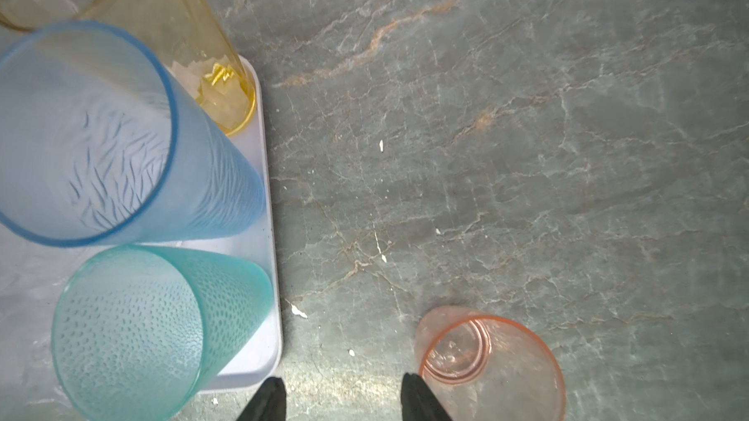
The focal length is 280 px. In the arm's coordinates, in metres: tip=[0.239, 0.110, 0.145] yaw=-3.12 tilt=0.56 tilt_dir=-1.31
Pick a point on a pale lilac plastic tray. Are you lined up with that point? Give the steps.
Pale lilac plastic tray: pixel (269, 241)
Spot straight below the gripper: (363, 308)
Gap right in the picture: about -0.079 m
Gap up in the picture: about 0.053 m
Picture right, in the arm's axes = (cos(yaw), sin(yaw)) = (cos(-3.12), sin(-3.12)) = (-1.000, -0.022)
Picture up, in the arm's axes = (-sin(yaw), cos(yaw)) = (0.022, -1.000)
Move = gap right * picture right + gap up * picture up = -0.079 * (-1.000, -0.022) + 0.053 * (0.022, -1.000) = (0.080, -0.051) m
New position = tip + move = (0.239, 0.110) + (0.080, -0.051) = (0.319, 0.059) m
Length of the move = sqrt(0.080^2 + (-0.051)^2) = 0.095 m
Lined up (within 0.02 m)? 0.095 >= 0.02, so no
